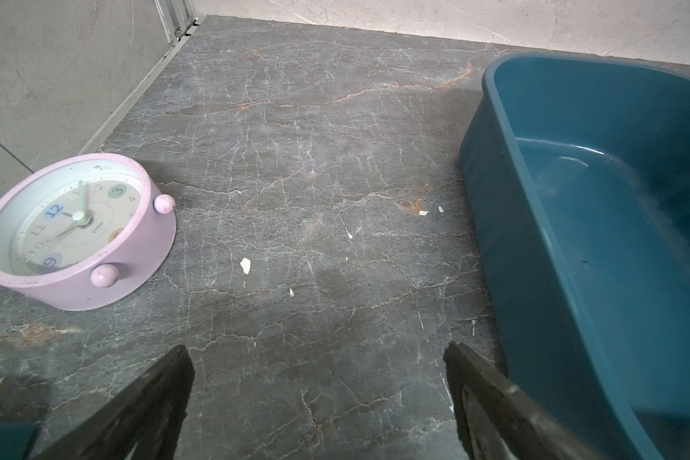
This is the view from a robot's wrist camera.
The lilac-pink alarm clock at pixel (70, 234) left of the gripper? yes
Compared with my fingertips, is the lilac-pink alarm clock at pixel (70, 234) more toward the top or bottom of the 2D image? top
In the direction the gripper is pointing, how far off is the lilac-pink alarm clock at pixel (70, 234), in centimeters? roughly 7 centimeters
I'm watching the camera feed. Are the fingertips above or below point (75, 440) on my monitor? above
